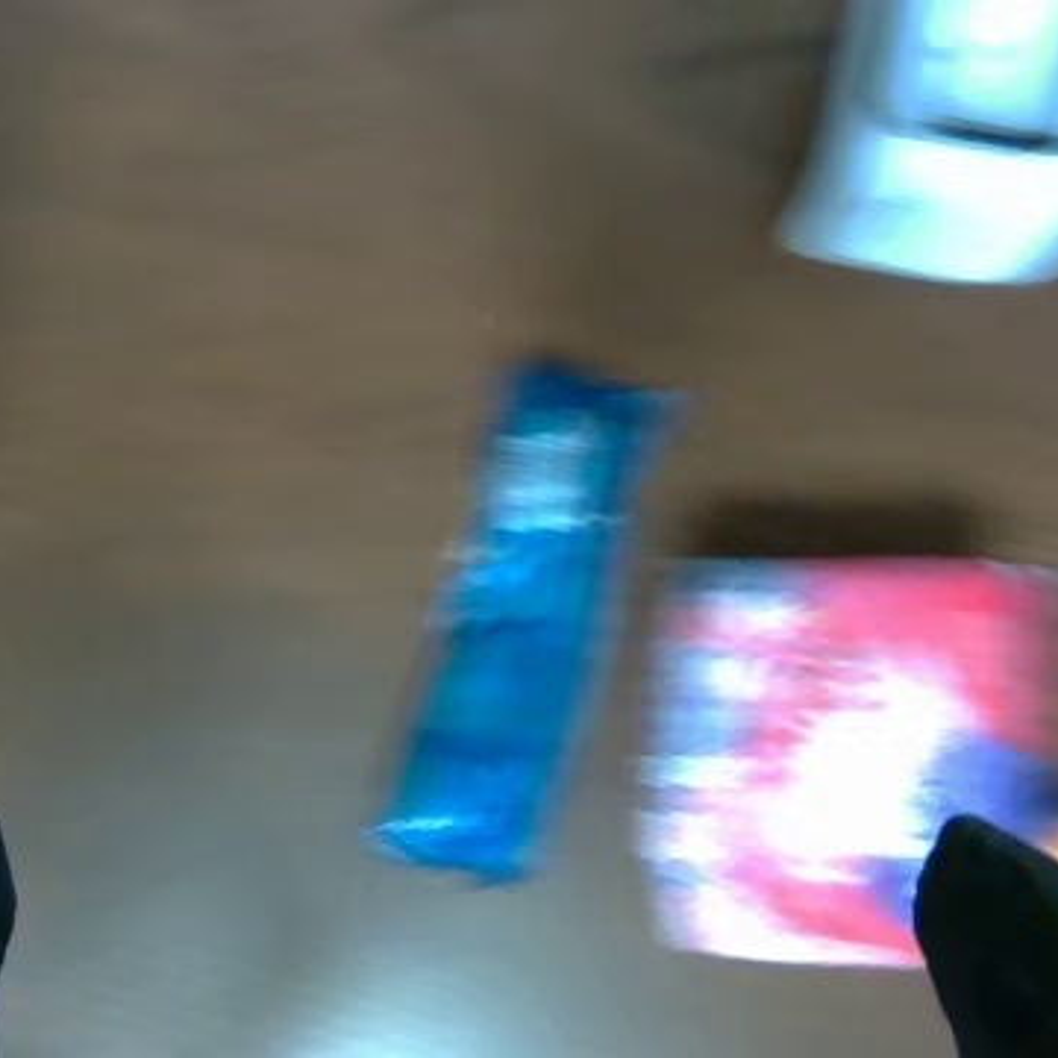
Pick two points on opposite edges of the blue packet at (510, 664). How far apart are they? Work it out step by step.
Physical span ≈ 19.3 cm
Edge pixels: (449, 868), (598, 379)
Span in pixels = sqrt((598 - 449)^2 + (868 - 379)^2) = 511 px
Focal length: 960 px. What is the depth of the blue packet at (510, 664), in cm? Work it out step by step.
Depth = focal length * physical span / span in pixels = 960 * 19.3 / 511 = 36.3 cm
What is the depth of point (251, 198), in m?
0.397
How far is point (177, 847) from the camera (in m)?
0.372
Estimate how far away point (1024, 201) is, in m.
0.328
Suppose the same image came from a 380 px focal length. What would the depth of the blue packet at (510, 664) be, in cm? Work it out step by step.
Depth = focal length * physical span / span in pixels = 380 * 19.3 / 511 = 14.4 cm
